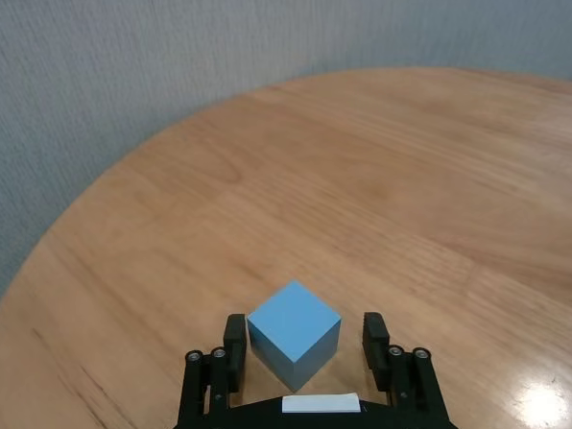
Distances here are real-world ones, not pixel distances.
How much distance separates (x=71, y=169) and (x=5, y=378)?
0.210 meters

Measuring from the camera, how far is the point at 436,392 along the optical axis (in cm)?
12.2

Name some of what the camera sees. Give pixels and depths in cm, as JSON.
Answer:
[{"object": "light blue block", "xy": [293, 333], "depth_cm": 14.9}]

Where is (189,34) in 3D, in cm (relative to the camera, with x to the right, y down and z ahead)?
(-8.5, -16.0, 33.4)

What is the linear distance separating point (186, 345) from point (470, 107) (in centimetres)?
33.3

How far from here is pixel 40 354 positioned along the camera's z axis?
18.4 centimetres

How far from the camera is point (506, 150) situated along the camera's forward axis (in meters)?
0.310

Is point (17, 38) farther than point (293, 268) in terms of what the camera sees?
Yes

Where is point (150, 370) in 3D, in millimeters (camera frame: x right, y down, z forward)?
(-65, 75, 177)

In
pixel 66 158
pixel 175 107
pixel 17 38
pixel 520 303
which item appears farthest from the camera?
pixel 175 107

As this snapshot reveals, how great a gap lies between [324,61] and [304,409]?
0.410 m

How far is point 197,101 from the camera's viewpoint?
0.374m

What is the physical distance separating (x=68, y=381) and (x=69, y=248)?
94mm

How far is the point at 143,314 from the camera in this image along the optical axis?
20.0 centimetres

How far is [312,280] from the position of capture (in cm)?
21.6

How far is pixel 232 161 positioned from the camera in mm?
306

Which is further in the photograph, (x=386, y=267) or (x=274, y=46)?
(x=274, y=46)

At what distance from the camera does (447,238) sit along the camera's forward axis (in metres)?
0.238
